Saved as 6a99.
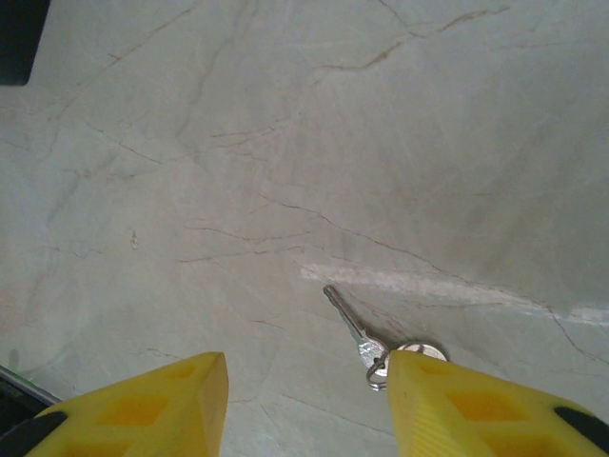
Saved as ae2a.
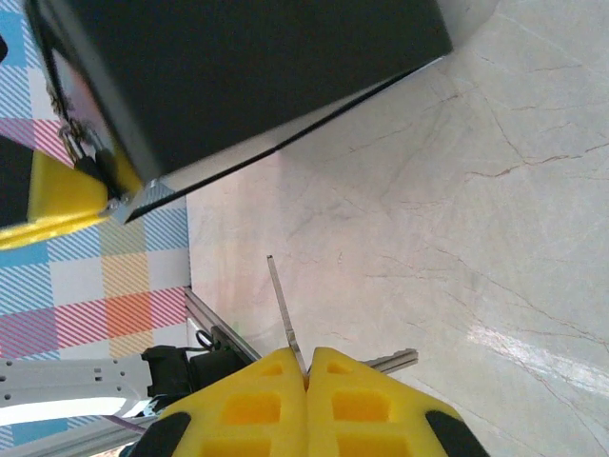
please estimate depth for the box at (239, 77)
It's roughly 14.2 centimeters from the lens.
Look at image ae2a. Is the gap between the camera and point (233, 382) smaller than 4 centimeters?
No
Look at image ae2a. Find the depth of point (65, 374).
The camera is 42.5 centimeters from point (65, 374).
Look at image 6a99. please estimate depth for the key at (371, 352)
Maybe 14.5 centimeters.
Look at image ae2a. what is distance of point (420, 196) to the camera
Estimated at 24.2 centimeters.
